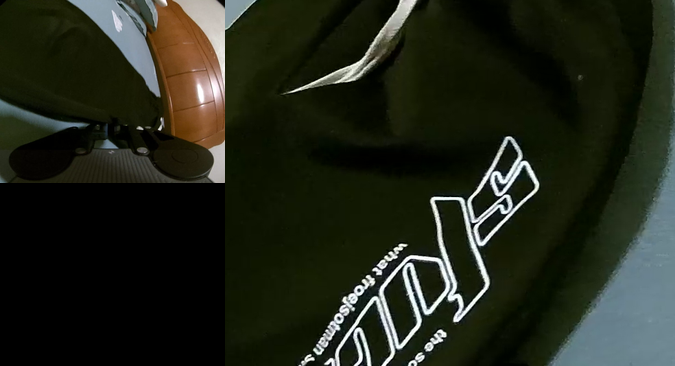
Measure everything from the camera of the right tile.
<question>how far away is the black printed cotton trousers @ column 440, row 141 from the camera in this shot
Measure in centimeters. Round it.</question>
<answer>About 22 centimeters</answer>
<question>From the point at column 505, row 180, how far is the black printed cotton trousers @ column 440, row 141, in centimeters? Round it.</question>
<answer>About 4 centimeters</answer>
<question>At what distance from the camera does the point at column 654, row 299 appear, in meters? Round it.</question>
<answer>About 0.16 meters</answer>
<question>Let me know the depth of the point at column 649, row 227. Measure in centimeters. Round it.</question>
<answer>About 17 centimeters</answer>
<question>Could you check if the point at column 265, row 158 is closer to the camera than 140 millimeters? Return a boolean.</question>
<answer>False</answer>
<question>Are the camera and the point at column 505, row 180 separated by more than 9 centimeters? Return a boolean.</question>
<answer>True</answer>
